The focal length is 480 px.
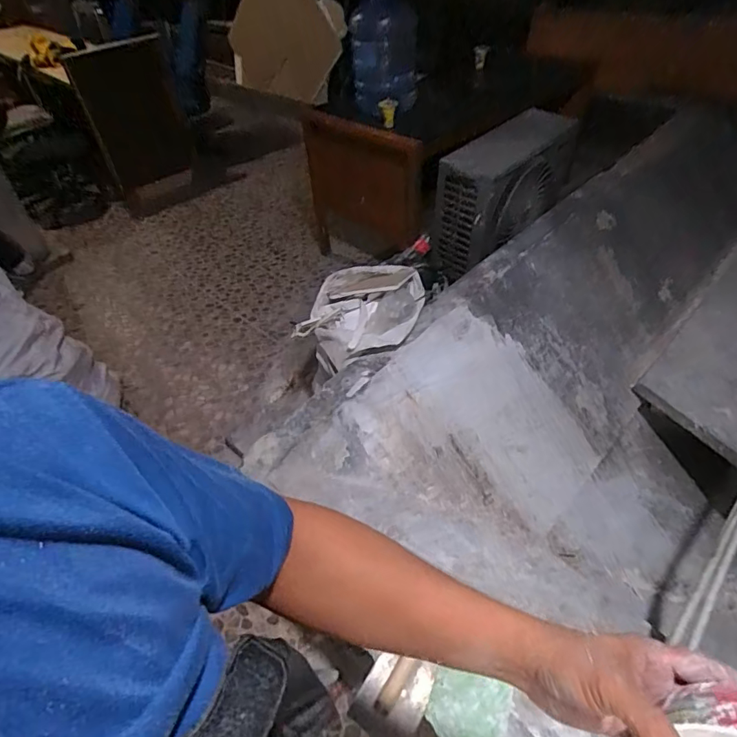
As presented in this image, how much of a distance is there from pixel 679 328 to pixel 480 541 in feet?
4.239

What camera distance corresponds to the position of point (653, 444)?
1.949 meters

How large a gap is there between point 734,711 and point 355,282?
1.258 meters

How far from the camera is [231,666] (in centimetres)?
24.8

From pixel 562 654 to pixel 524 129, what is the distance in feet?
5.468

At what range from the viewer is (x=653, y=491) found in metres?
1.882

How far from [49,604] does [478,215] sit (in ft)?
5.477

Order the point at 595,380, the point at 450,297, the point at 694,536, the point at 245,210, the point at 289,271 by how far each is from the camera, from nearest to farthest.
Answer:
1. the point at 450,297
2. the point at 595,380
3. the point at 694,536
4. the point at 289,271
5. the point at 245,210

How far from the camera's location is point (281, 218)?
2.808m

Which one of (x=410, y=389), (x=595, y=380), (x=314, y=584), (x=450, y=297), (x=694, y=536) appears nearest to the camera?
(x=314, y=584)

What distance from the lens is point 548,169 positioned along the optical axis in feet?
5.409

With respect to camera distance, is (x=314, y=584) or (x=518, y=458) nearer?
(x=314, y=584)

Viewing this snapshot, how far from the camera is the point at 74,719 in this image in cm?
19.1

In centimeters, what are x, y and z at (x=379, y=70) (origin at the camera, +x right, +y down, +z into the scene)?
(4.4, -116.9, 190.0)

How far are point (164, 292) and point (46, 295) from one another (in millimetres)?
559

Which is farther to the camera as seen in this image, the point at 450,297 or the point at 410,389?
the point at 450,297

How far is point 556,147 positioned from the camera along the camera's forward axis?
5.324 ft

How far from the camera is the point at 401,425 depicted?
132.8 cm

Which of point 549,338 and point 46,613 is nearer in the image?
point 46,613

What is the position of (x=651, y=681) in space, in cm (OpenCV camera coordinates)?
(21.2, 23.4, 36.3)

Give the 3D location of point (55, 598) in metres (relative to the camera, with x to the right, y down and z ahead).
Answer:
(-0.133, 0.097, 0.206)

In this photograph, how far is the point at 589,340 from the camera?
5.633 feet

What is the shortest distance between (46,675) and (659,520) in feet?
6.922
